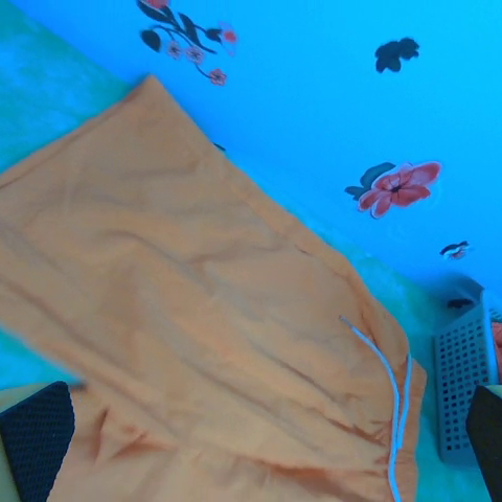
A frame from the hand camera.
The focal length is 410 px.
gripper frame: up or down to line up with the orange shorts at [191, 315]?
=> down
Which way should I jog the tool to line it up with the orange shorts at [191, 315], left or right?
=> left
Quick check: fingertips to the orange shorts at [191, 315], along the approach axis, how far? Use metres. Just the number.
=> 0.244
